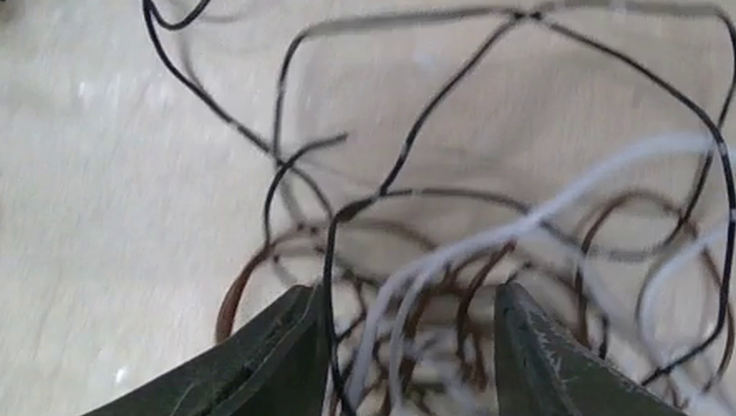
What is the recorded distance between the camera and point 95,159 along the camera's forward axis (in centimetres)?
18.6

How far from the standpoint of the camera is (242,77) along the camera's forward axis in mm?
179

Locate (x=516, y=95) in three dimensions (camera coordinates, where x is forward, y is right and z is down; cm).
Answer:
(17.6, 3.8, -2.8)

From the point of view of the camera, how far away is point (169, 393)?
0.295 feet

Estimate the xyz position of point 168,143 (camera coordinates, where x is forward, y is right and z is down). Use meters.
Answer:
(0.184, -0.049, -0.016)

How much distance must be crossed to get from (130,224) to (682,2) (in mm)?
150

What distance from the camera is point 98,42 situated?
179 mm

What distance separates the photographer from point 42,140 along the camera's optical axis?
0.185m

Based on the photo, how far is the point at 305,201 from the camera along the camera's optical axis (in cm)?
18.5

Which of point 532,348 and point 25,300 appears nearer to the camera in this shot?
point 532,348

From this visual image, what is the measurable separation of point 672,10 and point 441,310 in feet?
0.318

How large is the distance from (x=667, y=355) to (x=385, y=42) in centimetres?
11.4

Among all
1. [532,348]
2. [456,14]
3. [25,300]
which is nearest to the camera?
[532,348]

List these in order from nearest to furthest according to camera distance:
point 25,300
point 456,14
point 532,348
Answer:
point 532,348 < point 456,14 < point 25,300

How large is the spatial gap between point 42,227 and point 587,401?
0.505 ft

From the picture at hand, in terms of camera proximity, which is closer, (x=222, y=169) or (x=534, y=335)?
(x=534, y=335)

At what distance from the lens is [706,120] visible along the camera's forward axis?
6.87 inches

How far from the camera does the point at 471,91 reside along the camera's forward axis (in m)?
0.176

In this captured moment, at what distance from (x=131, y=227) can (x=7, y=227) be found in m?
0.031

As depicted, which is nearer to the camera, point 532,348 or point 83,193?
point 532,348

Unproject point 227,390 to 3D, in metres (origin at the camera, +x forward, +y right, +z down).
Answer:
(0.091, -0.017, 0.022)

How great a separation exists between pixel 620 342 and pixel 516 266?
0.121 feet

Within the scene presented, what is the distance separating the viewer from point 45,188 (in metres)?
0.188
